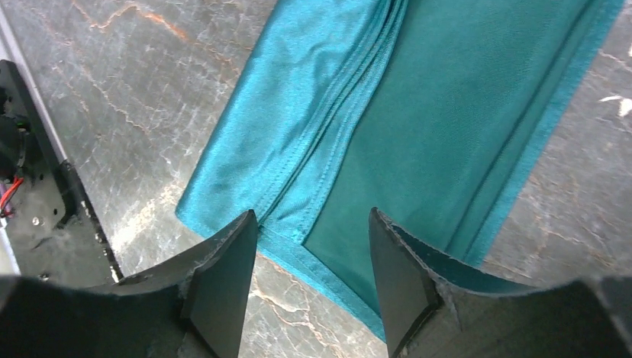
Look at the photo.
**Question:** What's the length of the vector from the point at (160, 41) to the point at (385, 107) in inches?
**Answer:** ~7.8 inches

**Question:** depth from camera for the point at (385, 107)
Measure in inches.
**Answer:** ~7.5 inches

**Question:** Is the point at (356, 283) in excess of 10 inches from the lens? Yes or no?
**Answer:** no

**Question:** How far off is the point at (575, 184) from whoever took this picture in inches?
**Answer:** ~6.1 inches

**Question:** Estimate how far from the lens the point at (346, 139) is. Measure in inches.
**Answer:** ~7.7 inches

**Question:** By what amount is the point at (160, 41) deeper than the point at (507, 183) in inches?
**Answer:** ~4.0 inches

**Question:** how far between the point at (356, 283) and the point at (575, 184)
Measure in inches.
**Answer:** ~4.8 inches

